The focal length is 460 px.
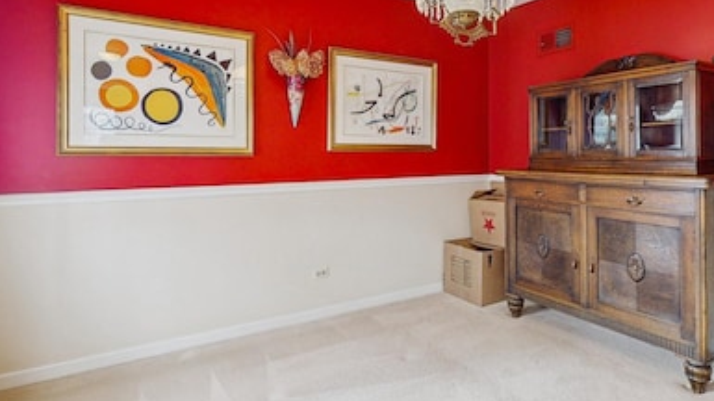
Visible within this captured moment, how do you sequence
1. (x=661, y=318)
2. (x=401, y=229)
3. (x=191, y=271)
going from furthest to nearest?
(x=401, y=229), (x=191, y=271), (x=661, y=318)

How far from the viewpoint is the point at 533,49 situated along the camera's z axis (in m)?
3.65

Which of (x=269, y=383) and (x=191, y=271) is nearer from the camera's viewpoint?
(x=269, y=383)

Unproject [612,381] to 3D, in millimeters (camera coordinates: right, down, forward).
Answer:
(1339, 929, 2380)

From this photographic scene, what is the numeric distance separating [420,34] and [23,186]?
2826mm

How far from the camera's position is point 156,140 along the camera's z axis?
2.90m

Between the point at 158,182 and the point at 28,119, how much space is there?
0.70 m

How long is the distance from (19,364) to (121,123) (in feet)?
4.41

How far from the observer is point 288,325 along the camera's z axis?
3359 mm

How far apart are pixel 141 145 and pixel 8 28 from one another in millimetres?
849

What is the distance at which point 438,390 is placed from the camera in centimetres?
240

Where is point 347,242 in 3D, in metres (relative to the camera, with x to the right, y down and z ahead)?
(-0.04, 0.30, 3.56)

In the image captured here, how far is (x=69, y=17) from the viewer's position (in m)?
2.63

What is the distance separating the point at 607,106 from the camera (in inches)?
108

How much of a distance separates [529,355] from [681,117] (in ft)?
5.25

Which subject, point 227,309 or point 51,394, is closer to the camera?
point 51,394

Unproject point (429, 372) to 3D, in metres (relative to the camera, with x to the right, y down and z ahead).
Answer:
(0.41, 0.91, 2.60)

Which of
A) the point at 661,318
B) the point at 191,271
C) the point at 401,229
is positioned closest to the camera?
the point at 661,318

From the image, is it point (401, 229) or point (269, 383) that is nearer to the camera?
point (269, 383)

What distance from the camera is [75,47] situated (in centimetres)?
266

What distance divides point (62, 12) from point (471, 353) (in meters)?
2.98

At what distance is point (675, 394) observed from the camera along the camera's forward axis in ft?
7.26

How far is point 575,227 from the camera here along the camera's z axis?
273cm
